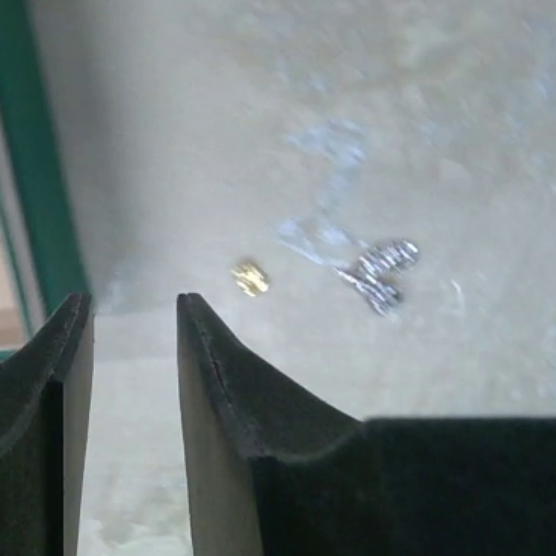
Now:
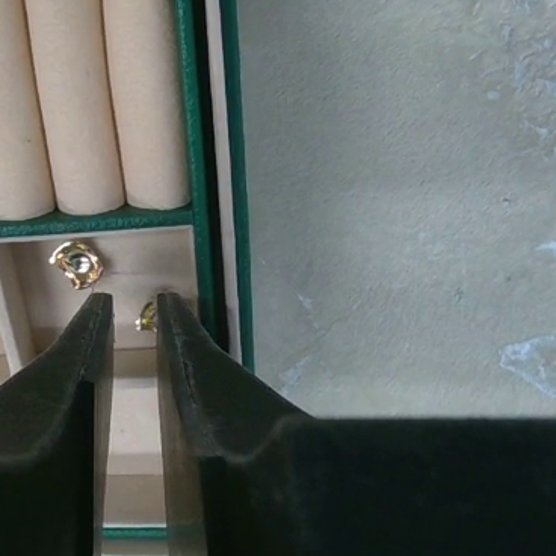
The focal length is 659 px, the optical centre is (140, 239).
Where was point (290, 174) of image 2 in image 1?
[88, 103]
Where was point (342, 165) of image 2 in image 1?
[123, 92]
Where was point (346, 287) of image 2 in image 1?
[145, 188]
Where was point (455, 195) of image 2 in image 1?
[208, 106]
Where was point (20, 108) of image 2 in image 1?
out of view
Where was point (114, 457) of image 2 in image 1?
out of view
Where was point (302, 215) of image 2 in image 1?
[102, 133]
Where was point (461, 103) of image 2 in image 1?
[197, 37]
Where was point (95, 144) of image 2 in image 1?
out of view
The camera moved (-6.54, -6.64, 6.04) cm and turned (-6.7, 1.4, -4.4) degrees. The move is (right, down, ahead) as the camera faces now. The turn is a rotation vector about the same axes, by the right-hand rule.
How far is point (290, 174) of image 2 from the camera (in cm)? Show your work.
Match in image 1: (88, 103)
Lens distortion: small
Corrected for the turn = (88, 103) rotated by (6.7, -1.4, 4.4) degrees = (84, 16)
Parallax in x = 84 - 290 = -206 px
Pixels from centre = 84 - 140 = -56 px
Depth = (focal length * move right - pixels from centre * move ahead) / parallax = (659 * (-6.54) - (-56) * 6.04) / (-206) = (-4309.86 - (-338.24)) / (-206) = -3971.62 / (-206) = 19.3 cm
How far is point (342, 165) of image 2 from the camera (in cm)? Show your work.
Match in image 1: (123, 92)
Lens distortion: small
Corrected for the turn = (123, 92) rotated by (6.7, -1.4, 4.4) degrees = (121, 7)
Parallax in x = 121 - 342 = -221 px
Pixels from centre = 121 - 140 = -19 px
Depth = (focal length * move right - pixels from centre * move ahead) / parallax = (659 * (-6.54) - (-19) * 6.04) / (-221) = (-4309.86 - (-114.76)) / (-221) = -4195.1 / (-221) = 19.0 cm
